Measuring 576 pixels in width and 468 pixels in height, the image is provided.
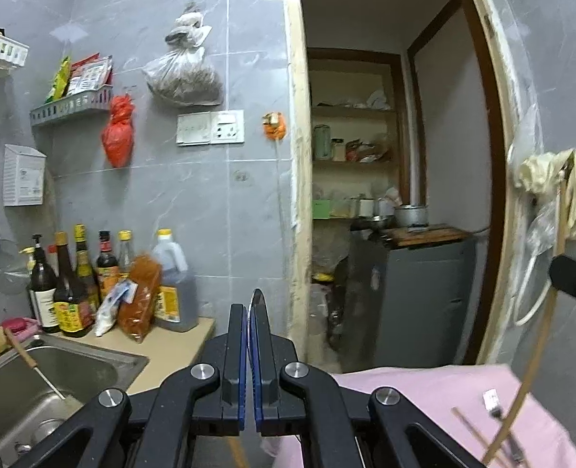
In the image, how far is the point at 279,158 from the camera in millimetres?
709

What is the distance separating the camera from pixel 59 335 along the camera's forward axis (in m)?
0.55

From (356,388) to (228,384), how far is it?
1.589 ft

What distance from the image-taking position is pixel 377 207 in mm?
1946

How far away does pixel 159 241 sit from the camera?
66.8cm

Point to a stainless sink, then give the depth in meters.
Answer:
(59, 382), 0.473 meters

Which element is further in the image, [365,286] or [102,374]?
[365,286]

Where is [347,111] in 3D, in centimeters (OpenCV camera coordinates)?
(44.1, -86.2, 194.0)

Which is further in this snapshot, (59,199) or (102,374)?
(59,199)

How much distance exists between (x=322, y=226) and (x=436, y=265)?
3.422ft

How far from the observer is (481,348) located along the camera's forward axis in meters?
0.85

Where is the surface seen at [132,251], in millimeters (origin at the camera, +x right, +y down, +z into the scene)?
(-426, 49, 729)

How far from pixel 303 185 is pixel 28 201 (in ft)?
2.42

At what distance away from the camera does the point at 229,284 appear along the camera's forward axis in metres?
0.75

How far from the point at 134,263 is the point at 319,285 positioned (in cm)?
132.3

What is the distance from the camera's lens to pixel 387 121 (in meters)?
1.99

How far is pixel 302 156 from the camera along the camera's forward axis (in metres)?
0.72

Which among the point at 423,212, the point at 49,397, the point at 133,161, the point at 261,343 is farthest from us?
the point at 423,212
